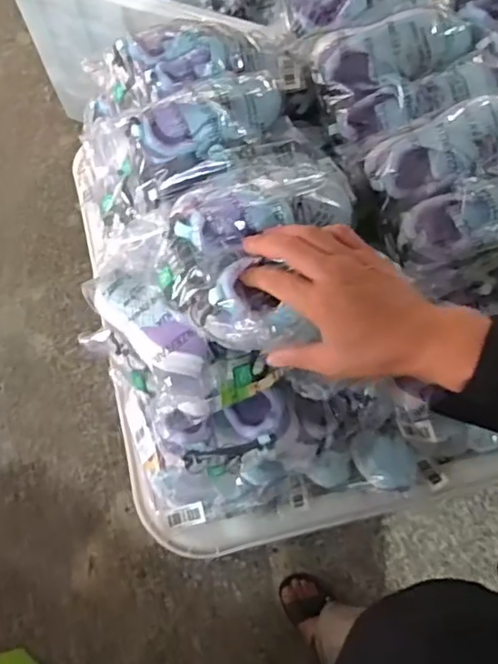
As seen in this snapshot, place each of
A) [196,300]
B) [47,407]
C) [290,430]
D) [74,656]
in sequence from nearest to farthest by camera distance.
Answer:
[196,300], [290,430], [74,656], [47,407]

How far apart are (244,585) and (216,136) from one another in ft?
3.547

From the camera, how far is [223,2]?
1198mm

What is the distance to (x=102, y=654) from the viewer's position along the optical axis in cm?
133.0

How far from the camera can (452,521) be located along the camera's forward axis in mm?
1481

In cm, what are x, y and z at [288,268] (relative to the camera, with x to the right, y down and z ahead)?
(3.2, -5.5, 49.3)

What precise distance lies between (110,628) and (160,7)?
136.0cm

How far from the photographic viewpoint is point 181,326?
548 millimetres

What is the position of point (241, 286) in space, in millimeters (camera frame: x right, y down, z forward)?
(-8, -42, 509)

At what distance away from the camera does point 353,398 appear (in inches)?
29.11

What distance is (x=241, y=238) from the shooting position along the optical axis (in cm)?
51.6

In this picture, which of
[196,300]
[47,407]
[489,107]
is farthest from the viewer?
[47,407]

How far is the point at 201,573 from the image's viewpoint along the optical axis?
139.1cm

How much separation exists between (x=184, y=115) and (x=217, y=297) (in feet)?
0.742

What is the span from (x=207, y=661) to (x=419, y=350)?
1.130 metres

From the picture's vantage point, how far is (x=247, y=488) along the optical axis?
2.524 ft

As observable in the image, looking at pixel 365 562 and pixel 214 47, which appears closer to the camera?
pixel 214 47

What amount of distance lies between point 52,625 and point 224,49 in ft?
4.079

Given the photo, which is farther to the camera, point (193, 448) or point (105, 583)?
point (105, 583)

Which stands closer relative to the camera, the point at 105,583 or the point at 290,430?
the point at 290,430

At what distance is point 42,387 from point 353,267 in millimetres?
1252

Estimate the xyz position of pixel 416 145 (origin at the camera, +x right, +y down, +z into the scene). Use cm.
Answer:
(16.9, -19.2, 59.3)

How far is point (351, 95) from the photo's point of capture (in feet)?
2.119
